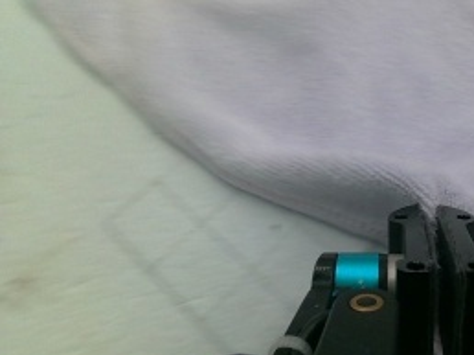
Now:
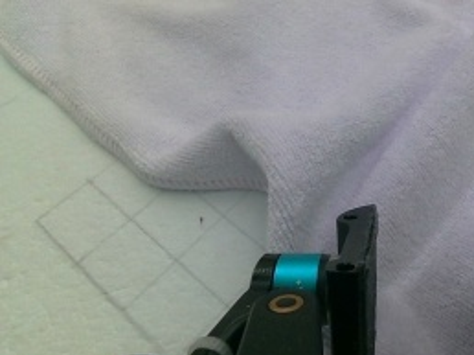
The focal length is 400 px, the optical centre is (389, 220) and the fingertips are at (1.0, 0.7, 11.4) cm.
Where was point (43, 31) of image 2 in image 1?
[104, 19]
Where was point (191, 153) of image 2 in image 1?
[268, 155]
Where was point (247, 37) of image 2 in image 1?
[315, 31]
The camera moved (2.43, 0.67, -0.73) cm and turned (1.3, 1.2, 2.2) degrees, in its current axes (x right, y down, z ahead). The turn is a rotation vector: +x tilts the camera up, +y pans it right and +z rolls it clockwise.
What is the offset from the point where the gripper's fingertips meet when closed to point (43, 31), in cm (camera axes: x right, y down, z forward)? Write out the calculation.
In image 1: (104, 19)
Lens distortion: small
Without the rotation = (104, 19) rotated by (-1.3, -1.2, -2.2) degrees = (87, 38)
Disparity in x = 87 - 43 = 44 px
Pixels from centre = 87 - 389 = -302 px
Depth = (focal length * move right - pixels from centre * move ahead) / disparity = (400 * 2.43 - (-302) * (-0.73)) / 44 = (972 - 220.46) / 44 = 751.54 / 44 = 17.1 cm
Right of the camera ≈ -14.9 cm
Down from the camera ≈ -8.2 cm
From the fingertips = (right, down, depth) - fingertips = (-14.9, -8.2, 17.1) - (1.0, 0.7, 11.4) = (-15.9, -8.9, 5.7) cm
Is that point where the fingertips would close? no
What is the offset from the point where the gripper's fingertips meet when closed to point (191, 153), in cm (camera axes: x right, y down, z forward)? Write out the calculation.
In image 1: (268, 155)
Lens distortion: small
Without the rotation = (268, 155) rotated by (-1.3, -1.2, -2.2) degrees = (257, 169)
Disparity in x = 257 - 191 = 66 px
Pixels from centre = 257 - 389 = -132 px
Depth = (focal length * move right - pixels from centre * move ahead) / disparity = (400 * 2.43 - (-132) * (-0.73)) / 66 = (972 - 96.36) / 66 = 875.64 / 66 = 13.3 cm
Right of the camera = (x - centre x) * depth / focal length = (191 - 389) * 13.3 / 400 = -6.6 cm
Down from the camera = (y - centre y) * depth / focal length = (153 - 220) * 13.3 / 400 = -2.2 cm
From the fingertips = (right, down, depth) - fingertips = (-6.6, -2.2, 13.3) - (1.0, 0.7, 11.4) = (-7.6, -2.9, 1.9) cm
Is that point where the fingertips would close? no
